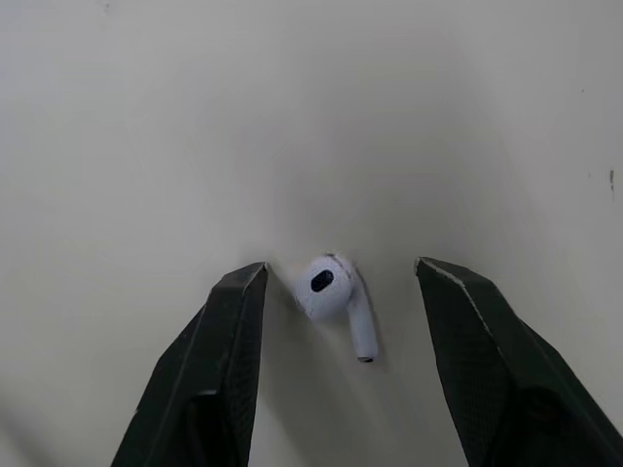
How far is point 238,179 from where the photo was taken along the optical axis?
0.097 metres

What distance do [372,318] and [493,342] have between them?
39 millimetres

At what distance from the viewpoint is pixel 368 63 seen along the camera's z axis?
9.2 cm

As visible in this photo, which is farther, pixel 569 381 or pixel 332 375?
pixel 332 375

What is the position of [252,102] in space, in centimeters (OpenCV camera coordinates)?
(-1.5, -3.3, 9.3)

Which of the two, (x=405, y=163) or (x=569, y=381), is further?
(x=405, y=163)

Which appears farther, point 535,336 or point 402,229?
point 402,229

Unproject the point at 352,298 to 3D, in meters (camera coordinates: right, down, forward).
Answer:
(0.010, 0.016, 0.098)

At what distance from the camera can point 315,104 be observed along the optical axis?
9.4 centimetres

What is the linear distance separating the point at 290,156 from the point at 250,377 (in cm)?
5.3

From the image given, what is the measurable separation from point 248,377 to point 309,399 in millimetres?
35

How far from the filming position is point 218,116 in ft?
0.309

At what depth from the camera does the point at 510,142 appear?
0.098m

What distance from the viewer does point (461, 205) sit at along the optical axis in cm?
9.9

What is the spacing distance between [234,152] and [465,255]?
0.066 meters

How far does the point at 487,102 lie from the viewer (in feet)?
0.314

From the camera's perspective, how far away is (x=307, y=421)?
105 mm
